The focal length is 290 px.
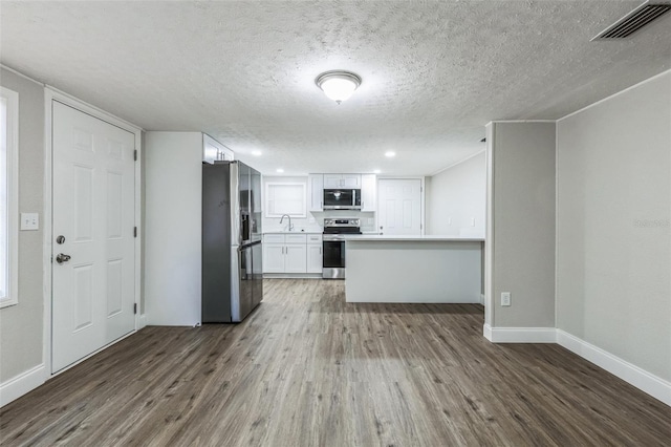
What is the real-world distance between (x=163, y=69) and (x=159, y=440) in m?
2.23

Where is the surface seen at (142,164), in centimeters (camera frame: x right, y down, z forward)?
(-218, -67, 330)

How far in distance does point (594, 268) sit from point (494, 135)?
1474 millimetres

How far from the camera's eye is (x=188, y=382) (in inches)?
86.5

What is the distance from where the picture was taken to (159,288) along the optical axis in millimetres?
3375

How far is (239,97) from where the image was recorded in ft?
7.80

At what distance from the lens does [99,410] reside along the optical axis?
1878mm

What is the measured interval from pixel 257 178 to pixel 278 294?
195cm

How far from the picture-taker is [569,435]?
165 cm

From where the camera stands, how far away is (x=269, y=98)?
239cm

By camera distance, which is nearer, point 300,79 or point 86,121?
point 300,79

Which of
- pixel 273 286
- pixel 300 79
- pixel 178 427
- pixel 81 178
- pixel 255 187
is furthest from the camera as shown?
pixel 273 286

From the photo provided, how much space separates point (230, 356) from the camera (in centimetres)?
263

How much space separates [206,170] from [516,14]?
311 cm

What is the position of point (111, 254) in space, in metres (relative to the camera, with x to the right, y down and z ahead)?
(-2.20, 0.30, 2.88)

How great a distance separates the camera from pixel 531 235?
9.59 ft

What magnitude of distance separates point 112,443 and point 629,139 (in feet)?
12.9

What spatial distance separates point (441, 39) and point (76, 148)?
2.93 metres

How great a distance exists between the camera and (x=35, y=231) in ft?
7.02

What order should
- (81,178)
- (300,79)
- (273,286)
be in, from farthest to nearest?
(273,286) → (81,178) → (300,79)

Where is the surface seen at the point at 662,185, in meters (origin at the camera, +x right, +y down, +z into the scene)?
(2.23, -0.26, 2.00)

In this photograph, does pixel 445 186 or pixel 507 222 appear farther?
pixel 445 186
